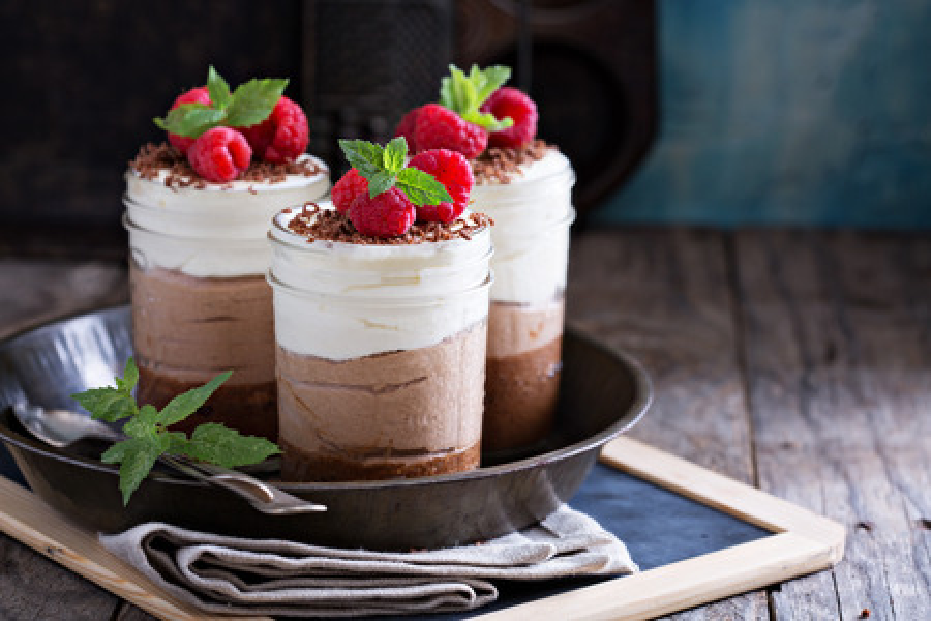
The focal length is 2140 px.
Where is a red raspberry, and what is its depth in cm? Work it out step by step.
Location: (449, 179)
Endpoints: (443, 150), (449, 220)
Apparent span = √((449 - 443)² + (220 - 150)²) = 70 px
True span ≈ 2.3 cm
Depth = focal length · true span / apparent span = 2140 · 2.3 / 70 = 70.3 cm
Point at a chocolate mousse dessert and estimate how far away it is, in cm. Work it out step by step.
Location: (516, 237)
Endpoints: (487, 71), (541, 439)
Apparent span = √((541 - 487)² + (439 - 71)²) = 372 px
True span ≈ 13.4 cm
Depth = focal length · true span / apparent span = 2140 · 13.4 / 372 = 77.1 cm
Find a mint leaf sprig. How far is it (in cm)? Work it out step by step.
Location: (160, 435)
Endpoints: (73, 396), (280, 452)
Apparent span = √((280 - 73)² + (452 - 396)²) = 214 px
True span ≈ 7.0 cm
Depth = focal length · true span / apparent span = 2140 · 7.0 / 214 = 70.0 cm
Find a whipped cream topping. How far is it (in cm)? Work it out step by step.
Location: (375, 292)
Endpoints: (276, 297), (487, 288)
Apparent span = √((487 - 276)² + (297 - 288)²) = 211 px
True span ≈ 6.8 cm
Depth = focal length · true span / apparent span = 2140 · 6.8 / 211 = 69.0 cm
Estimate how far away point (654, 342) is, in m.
1.04
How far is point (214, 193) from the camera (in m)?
0.73
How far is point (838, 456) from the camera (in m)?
0.87
